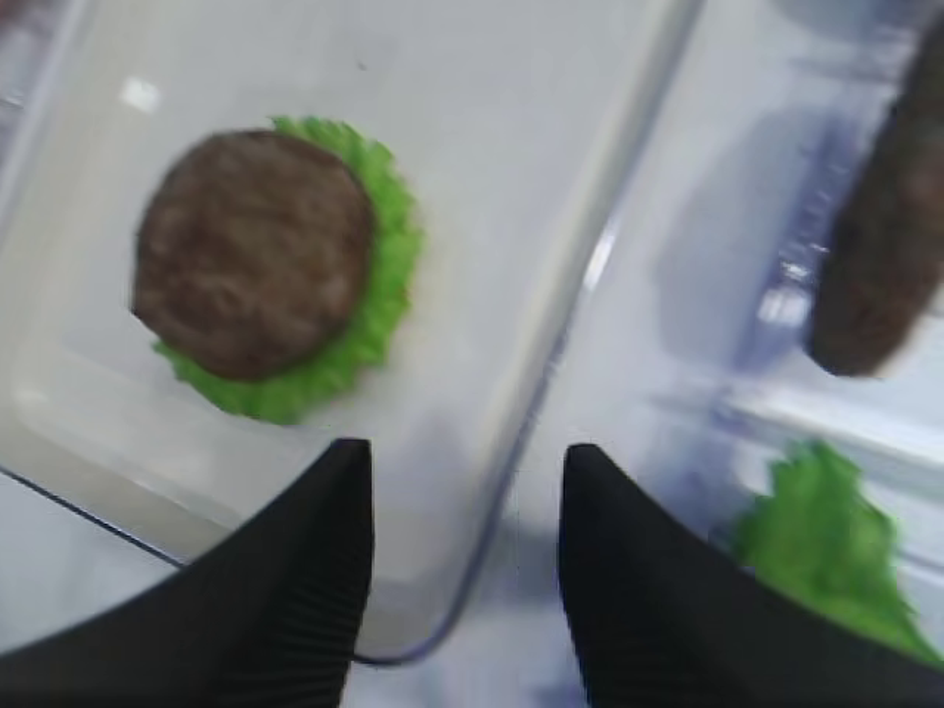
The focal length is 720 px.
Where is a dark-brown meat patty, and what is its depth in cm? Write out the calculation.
Location: (257, 229)
Opposite edges: (195, 360), (312, 146)
Size in pixels = √((312 - 195)² + (360 - 146)²) = 244 px
True size ≈ 8.6 cm
Distance = focal length · true size / size in pixels = 720 · 8.6 / 244 = 25.4 cm
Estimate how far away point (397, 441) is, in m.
0.268
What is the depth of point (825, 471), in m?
0.164
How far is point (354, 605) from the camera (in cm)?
10.6
